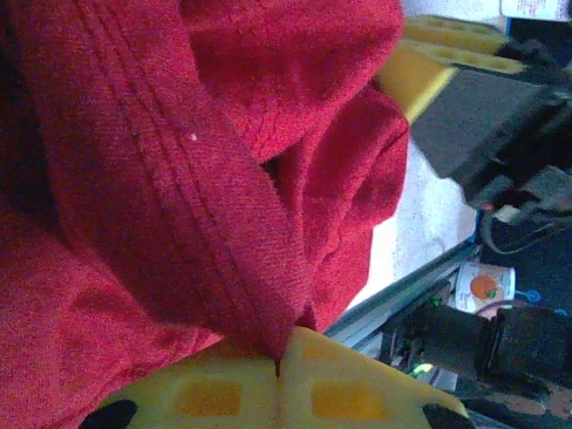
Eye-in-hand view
The camera is separated from pixel (101, 169) by eight centimetres.
Pixel (484, 177) has a depth from the camera of twenty-two centimetres.
Between pixel (449, 236) and pixel (552, 365), the one lying at greater depth is pixel (449, 236).
The camera is separated from pixel (273, 294) by eight centimetres.
Depth-wise, of pixel (501, 396) and pixel (441, 299), the nearer is pixel (501, 396).
